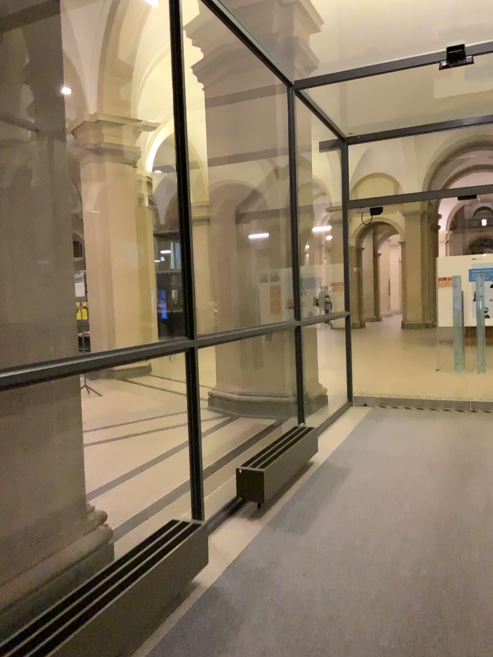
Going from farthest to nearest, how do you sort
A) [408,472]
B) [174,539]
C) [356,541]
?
[408,472], [356,541], [174,539]

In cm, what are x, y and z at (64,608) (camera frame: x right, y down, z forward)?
(-66, 104, 199)

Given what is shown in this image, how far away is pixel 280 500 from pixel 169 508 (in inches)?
29.1

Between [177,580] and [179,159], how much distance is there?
6.99ft

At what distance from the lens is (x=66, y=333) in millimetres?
2748

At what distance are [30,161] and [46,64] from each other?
50 centimetres

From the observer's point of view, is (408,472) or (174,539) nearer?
(174,539)

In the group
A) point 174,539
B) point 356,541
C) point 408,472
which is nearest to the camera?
point 174,539

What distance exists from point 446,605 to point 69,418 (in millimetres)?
1936

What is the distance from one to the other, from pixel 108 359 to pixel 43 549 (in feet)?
3.11

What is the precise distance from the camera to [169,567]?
93.9 inches

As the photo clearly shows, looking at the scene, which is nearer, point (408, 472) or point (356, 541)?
point (356, 541)

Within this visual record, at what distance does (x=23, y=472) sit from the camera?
2.45 meters

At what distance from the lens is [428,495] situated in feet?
12.0

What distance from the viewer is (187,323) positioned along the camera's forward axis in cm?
314

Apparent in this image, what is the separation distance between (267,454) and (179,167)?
2035 millimetres

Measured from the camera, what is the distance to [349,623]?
7.51 feet

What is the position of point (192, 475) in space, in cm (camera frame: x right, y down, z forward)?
(-29, 83, 297)

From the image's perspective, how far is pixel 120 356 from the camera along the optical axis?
8.21 feet

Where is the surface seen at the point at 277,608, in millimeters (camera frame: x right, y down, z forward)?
(141, 1269, 2422)

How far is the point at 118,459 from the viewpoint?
182 inches

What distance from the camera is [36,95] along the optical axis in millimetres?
2584
